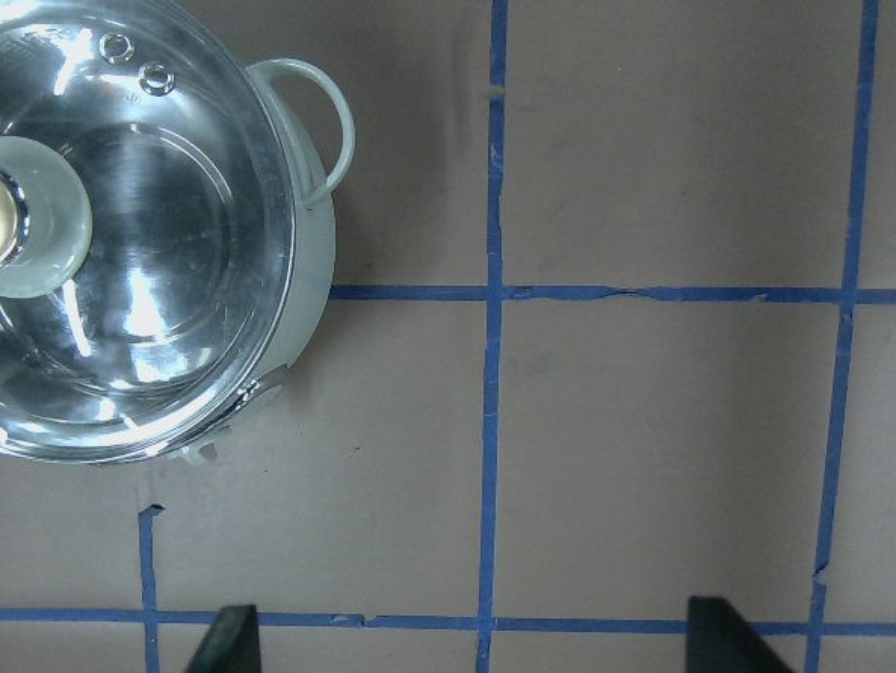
Question: What horizontal-and-vertical displacement aligns the gripper with the lid located at (186, 185), in millimetres? Positive means right and up.
Answer: -140, +130

Question: What's the approach-axis offset to the lid located at (186, 185) from the fingertips, in millimetres?
Answer: 247

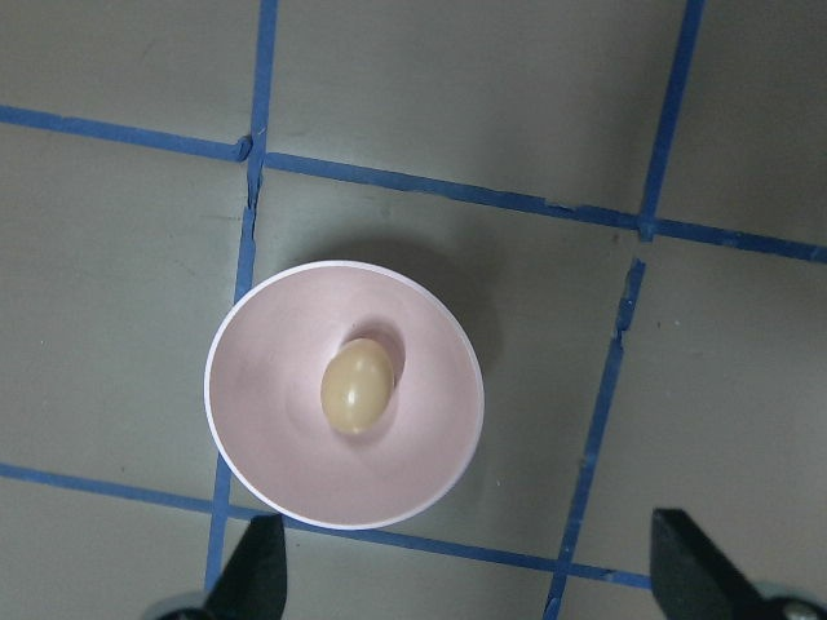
Question: What's the approach-axis offset to the egg located at (357, 381) from the fingertips, in millimetres?
Answer: 188

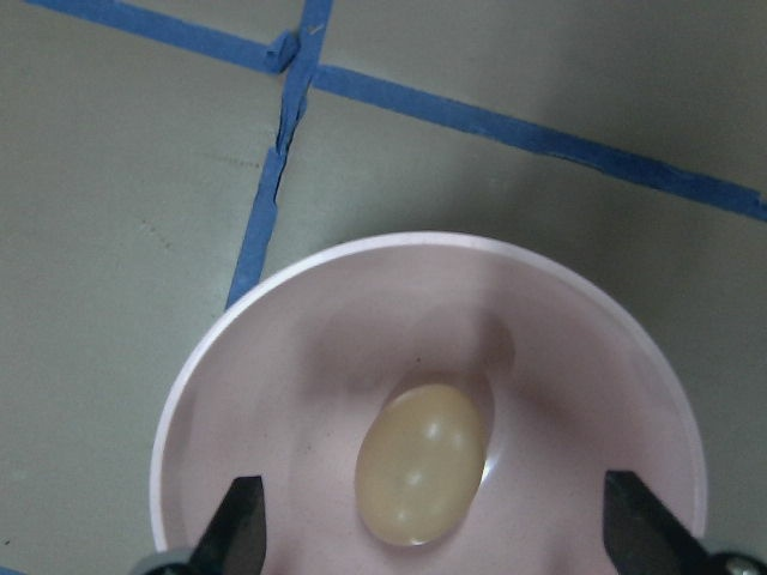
Question: What's the approach-axis offset to the egg located at (422, 452) from the fingertips, in millimetres?
Answer: 22

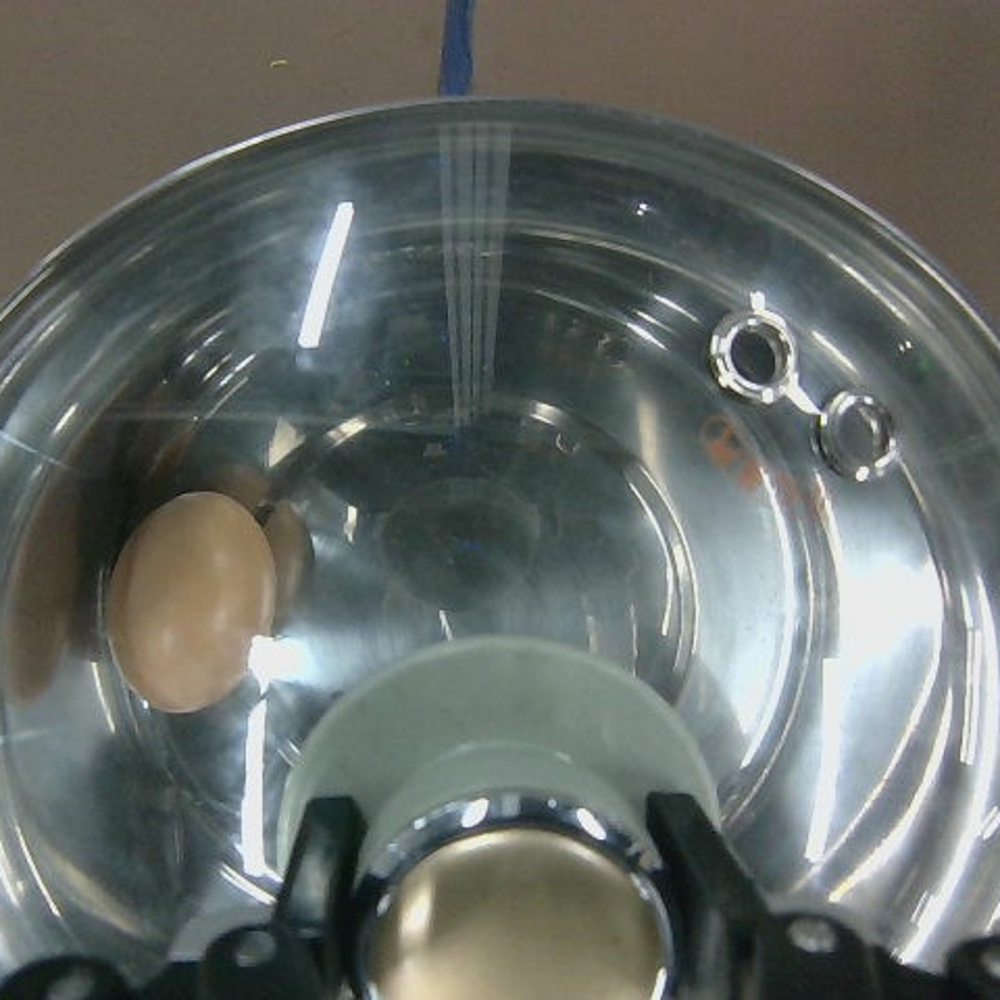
Question: What's the approach-axis offset to the lid located at (615, 484) from the fingertips, in millimetres?
Answer: 108

